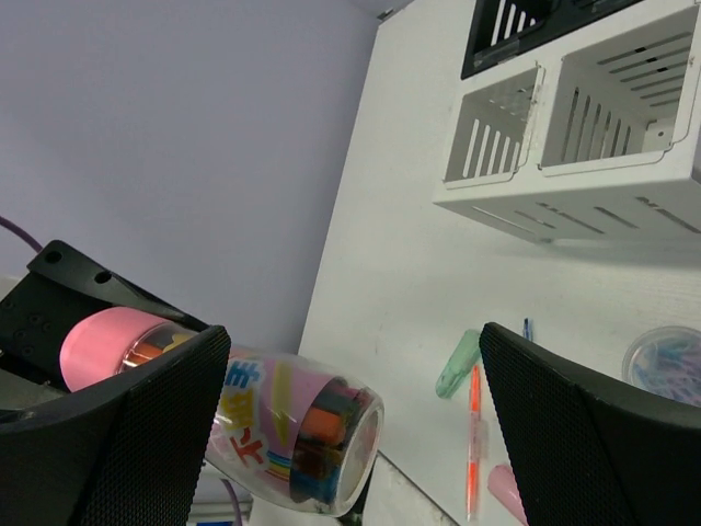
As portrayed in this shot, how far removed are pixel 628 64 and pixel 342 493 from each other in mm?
286

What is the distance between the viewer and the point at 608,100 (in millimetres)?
289

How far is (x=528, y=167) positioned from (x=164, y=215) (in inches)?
25.54

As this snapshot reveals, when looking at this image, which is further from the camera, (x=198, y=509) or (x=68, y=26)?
(x=198, y=509)

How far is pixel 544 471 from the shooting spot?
3.98 inches

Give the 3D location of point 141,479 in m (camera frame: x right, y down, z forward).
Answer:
(-0.044, 0.043, 0.087)

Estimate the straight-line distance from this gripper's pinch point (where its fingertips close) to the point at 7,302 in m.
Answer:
0.196

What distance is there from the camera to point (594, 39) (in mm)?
251

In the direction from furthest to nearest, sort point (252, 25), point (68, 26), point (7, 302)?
point (252, 25)
point (68, 26)
point (7, 302)

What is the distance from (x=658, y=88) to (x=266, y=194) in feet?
2.173

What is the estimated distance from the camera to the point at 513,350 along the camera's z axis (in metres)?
0.121

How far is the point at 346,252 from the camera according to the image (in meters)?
0.754

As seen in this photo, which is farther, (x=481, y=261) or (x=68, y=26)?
(x=68, y=26)

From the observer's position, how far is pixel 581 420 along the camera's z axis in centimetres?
8.5

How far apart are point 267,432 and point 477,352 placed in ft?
1.121

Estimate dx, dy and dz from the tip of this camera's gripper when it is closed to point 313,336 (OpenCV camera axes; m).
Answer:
(-0.082, 0.106, 0.643)

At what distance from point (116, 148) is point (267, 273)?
0.333 m

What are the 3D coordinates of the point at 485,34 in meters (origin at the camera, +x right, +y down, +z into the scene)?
(0.104, -0.193, 0.351)

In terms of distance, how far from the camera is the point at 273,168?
2.703 ft

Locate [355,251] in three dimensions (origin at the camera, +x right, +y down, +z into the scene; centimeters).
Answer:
(-0.7, -3.0, 72.5)

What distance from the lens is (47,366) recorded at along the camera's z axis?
0.718 feet

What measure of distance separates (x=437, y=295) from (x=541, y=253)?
0.146 m

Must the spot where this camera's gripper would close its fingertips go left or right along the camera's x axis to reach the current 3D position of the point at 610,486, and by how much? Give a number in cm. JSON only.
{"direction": "right", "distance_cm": 4.6}

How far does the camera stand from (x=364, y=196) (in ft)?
2.444

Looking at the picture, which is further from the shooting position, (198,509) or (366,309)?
(198,509)

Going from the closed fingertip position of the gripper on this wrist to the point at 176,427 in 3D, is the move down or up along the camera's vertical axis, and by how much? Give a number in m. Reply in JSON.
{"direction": "down", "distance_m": 0.021}

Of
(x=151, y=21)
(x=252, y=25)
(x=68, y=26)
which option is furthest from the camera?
(x=252, y=25)
